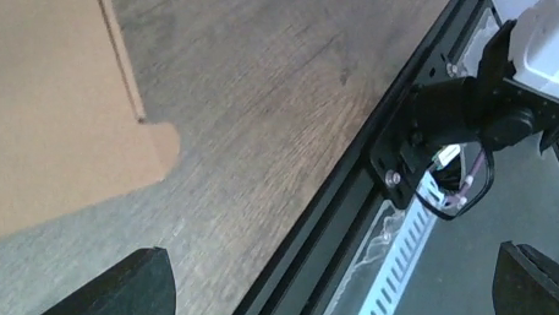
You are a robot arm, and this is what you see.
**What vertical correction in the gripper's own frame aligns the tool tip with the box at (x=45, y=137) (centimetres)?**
4.3 cm down

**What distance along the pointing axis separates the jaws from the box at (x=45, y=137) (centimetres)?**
13.1 cm

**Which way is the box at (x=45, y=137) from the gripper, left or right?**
left

